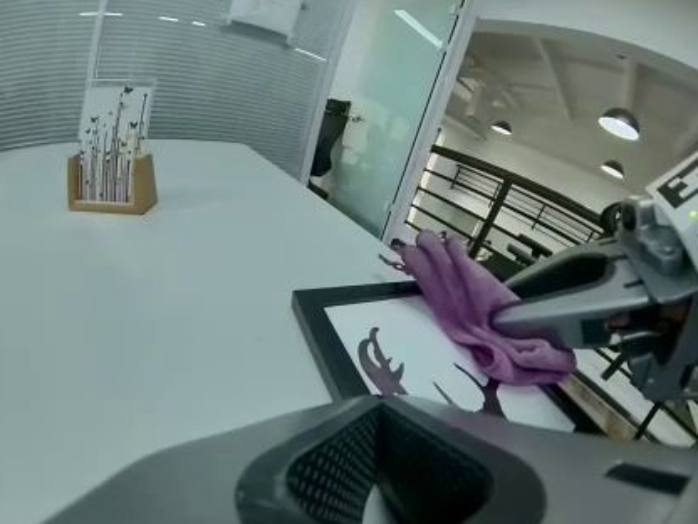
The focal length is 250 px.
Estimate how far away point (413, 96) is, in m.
1.812
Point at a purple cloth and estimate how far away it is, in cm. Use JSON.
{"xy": [463, 293], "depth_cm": 17.8}
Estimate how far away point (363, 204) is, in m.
2.400
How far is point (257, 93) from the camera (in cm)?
103.7
